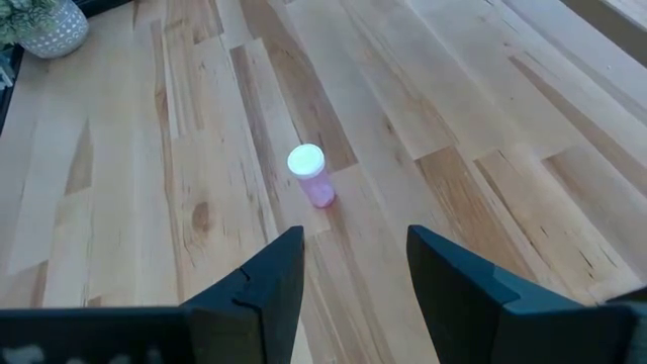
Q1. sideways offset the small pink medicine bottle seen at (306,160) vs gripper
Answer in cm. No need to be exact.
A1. 3 cm to the left.

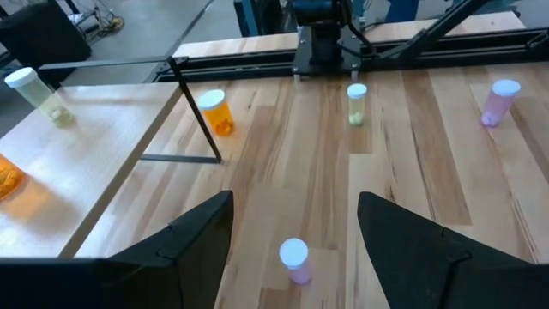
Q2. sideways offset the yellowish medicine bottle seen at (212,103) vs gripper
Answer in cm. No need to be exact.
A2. 11 cm to the left.

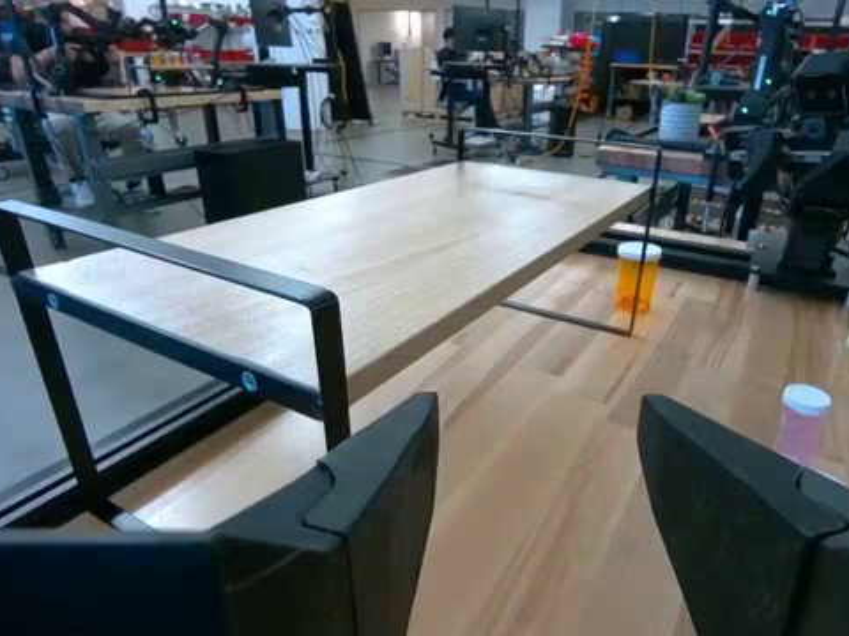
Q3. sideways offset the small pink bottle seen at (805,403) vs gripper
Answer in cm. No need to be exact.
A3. 18 cm to the right.

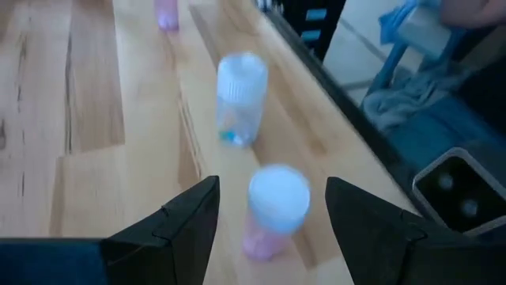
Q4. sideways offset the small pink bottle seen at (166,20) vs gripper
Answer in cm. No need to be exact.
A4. 11 cm to the left.

